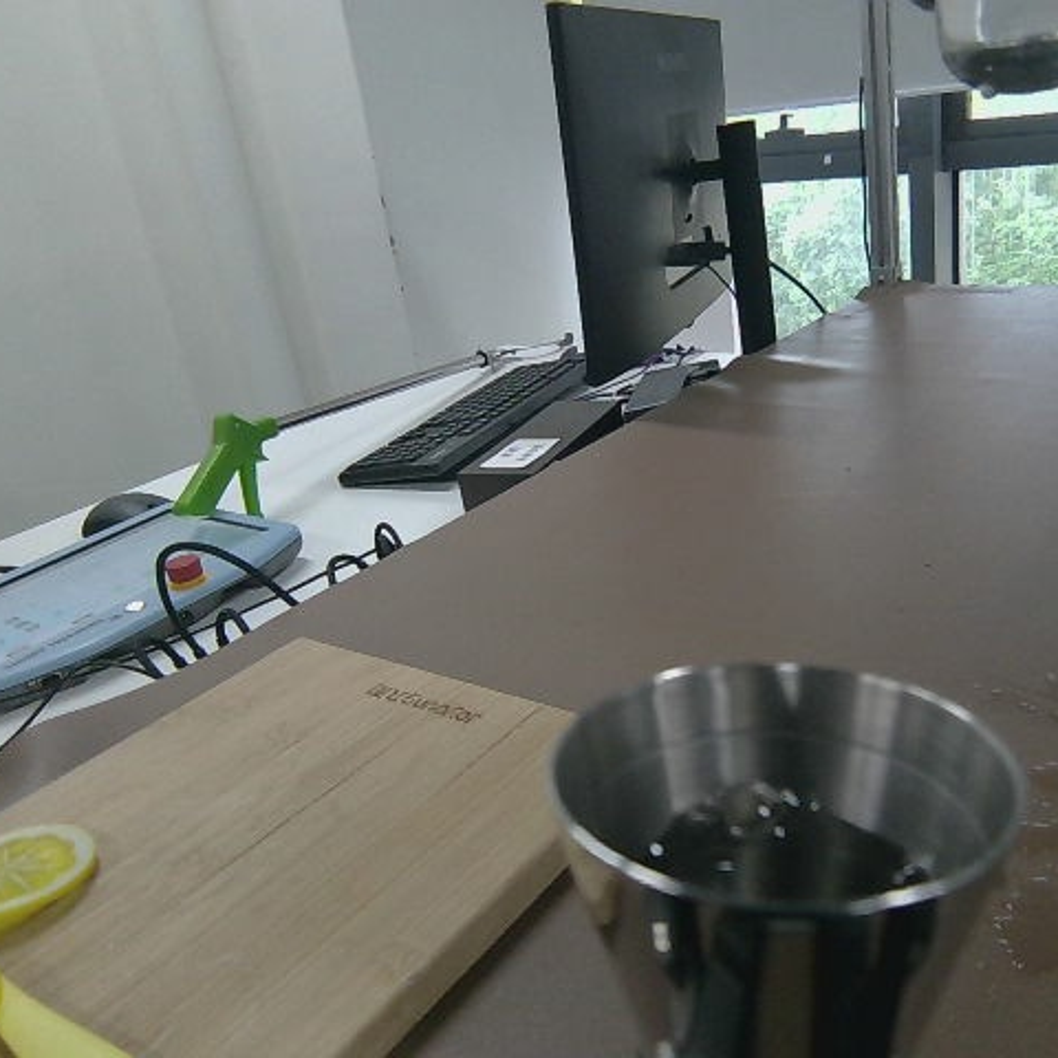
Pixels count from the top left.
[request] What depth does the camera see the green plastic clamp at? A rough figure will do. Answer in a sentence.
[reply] In camera coordinates, the green plastic clamp has a depth of 104 cm.
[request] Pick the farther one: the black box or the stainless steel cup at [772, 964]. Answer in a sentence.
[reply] Looking at the black box and the stainless steel cup at [772, 964], the one further back is the black box.
